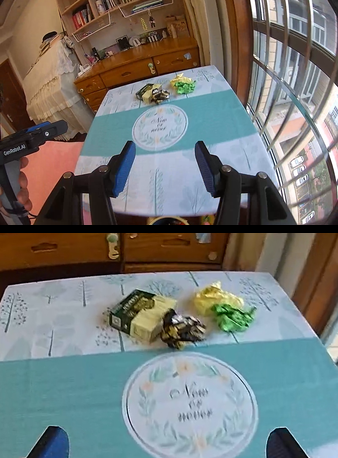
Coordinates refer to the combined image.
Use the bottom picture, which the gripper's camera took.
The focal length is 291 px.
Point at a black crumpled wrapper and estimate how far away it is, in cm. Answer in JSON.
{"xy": [182, 328], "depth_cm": 48.3}
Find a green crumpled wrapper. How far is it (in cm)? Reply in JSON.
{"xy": [232, 316], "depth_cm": 53.3}
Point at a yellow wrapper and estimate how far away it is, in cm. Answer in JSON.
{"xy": [213, 299], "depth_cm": 54.9}
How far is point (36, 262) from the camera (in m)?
0.842
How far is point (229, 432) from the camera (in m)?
0.411
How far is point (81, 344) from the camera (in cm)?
50.6
